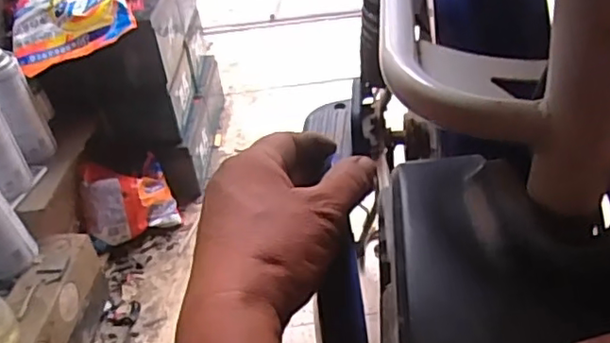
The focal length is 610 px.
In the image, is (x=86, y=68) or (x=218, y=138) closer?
(x=86, y=68)

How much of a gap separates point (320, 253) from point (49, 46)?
604 mm

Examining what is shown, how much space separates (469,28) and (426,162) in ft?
0.500

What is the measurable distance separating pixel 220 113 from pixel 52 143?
408mm

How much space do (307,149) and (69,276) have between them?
44.0 centimetres

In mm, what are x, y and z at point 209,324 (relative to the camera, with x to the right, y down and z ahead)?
(-40, 64, 259)

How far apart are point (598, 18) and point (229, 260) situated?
193 mm

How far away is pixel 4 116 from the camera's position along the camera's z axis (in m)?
0.708

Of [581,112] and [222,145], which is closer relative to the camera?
[581,112]

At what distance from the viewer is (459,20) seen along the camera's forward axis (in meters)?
0.483

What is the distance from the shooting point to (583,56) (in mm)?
257

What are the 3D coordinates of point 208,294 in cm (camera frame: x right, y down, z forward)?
(-4.2, 5.4, 27.0)

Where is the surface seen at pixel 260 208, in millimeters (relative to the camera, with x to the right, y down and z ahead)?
(-22, 18, 306)

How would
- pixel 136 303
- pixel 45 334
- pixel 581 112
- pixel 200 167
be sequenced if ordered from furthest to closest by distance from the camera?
pixel 200 167 → pixel 136 303 → pixel 45 334 → pixel 581 112

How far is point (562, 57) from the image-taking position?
26.1cm

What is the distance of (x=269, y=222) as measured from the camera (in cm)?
30.0

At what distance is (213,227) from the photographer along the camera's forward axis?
11.93 inches

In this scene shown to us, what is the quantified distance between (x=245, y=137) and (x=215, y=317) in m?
0.853

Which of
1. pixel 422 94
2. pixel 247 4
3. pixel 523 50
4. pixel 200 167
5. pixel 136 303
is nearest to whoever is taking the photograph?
pixel 422 94

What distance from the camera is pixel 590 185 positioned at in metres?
0.290

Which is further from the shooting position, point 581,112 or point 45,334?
point 45,334

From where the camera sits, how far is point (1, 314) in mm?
619

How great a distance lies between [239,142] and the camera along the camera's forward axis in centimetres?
109.1
